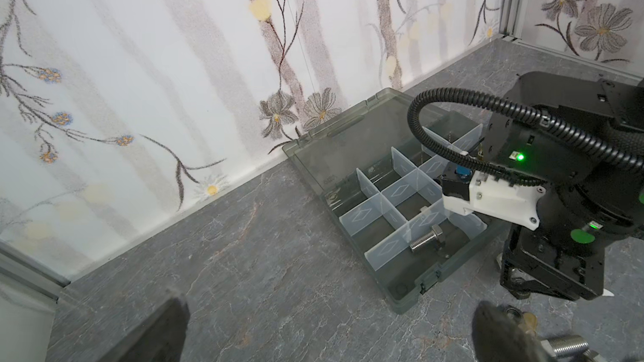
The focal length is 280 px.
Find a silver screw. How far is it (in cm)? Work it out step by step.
Location: (434, 235)
Edge pixels: (411, 241), (443, 233)
Apparent size = sqrt((443 - 411)^2 + (241 - 233)^2) = 33 px
Real size ≈ 4.5 cm
Depth = focal length * real size / apparent size = 280 * 4.5 / 33 = 38.2 cm
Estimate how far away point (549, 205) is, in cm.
24.3
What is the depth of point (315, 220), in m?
0.483
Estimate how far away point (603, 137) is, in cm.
18.0
